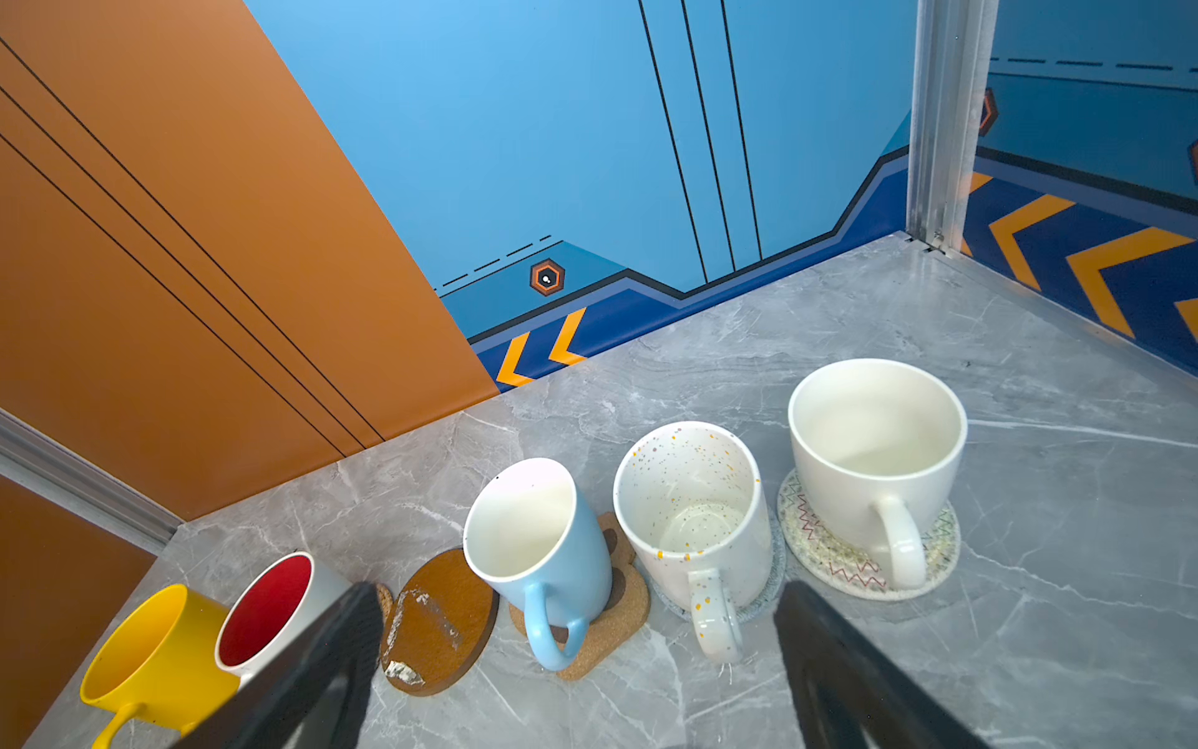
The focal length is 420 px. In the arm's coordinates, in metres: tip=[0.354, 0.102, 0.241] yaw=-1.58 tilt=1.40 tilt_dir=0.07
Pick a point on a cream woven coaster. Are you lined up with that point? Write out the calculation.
Cream woven coaster: pixel (856, 567)
Going straight down, the gripper lands: below the image
Gap right in the image: about 0.100 m
Gap up in the image: about 0.096 m
Image right, in the arm's axes = (cos(yaw), sin(yaw)) = (cos(-1.58), sin(-1.58)) = (-0.009, -1.000)
Image up, in the arm's axes = (-sin(yaw), cos(yaw)) = (1.000, -0.009)
Move = gap right * image right + gap up * image up = 0.100 * (-0.009, -1.000) + 0.096 * (1.000, -0.009) = (0.095, -0.101) m
Target = tip + move = (0.354, 0.102) + (0.095, -0.101) = (0.449, 0.001) m
Distance to move = sqrt(0.095^2 + (-0.101)^2) = 0.139 m
Lined up (within 0.02 m)? 0.139 >= 0.02, so no
